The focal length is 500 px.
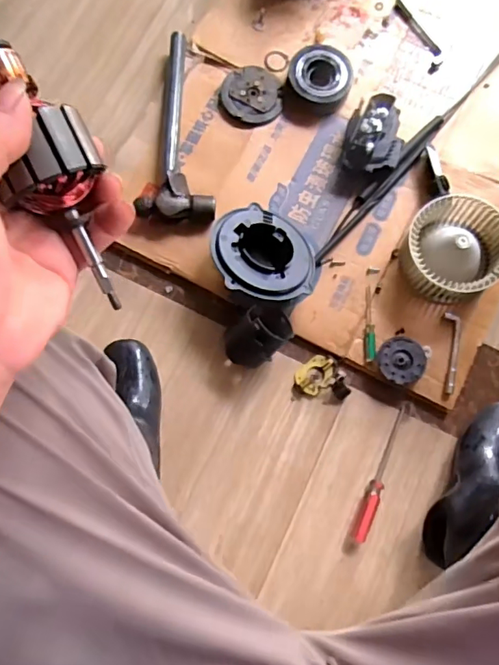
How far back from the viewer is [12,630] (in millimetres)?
260

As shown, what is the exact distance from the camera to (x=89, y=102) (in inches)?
33.82

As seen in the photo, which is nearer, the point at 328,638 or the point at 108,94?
the point at 328,638

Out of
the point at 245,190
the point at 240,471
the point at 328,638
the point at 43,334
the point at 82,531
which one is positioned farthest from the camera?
the point at 245,190

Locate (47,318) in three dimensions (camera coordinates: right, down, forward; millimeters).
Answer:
(-90, -6, 224)

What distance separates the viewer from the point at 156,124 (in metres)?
0.84

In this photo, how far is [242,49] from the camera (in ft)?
2.82

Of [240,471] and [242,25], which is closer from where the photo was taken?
[240,471]

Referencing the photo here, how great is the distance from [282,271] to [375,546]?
1.333ft

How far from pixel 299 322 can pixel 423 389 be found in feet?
0.67

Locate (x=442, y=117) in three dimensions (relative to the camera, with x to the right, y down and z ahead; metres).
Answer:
(0.313, -0.349, 0.816)

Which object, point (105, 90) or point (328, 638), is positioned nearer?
point (328, 638)

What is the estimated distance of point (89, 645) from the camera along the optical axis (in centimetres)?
28.2

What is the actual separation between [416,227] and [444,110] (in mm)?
273

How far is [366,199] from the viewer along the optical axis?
78.8 cm

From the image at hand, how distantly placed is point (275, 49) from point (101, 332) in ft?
1.85

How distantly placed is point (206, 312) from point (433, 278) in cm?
33.4

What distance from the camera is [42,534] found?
26.2 centimetres

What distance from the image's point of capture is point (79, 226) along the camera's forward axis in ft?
0.82

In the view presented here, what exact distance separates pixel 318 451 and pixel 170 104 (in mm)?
585

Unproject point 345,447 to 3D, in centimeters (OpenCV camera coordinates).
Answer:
(13.9, 16.7, 73.3)

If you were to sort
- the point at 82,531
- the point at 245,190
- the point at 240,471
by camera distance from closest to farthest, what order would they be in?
1. the point at 82,531
2. the point at 240,471
3. the point at 245,190

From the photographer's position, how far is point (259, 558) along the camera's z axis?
27.27 inches
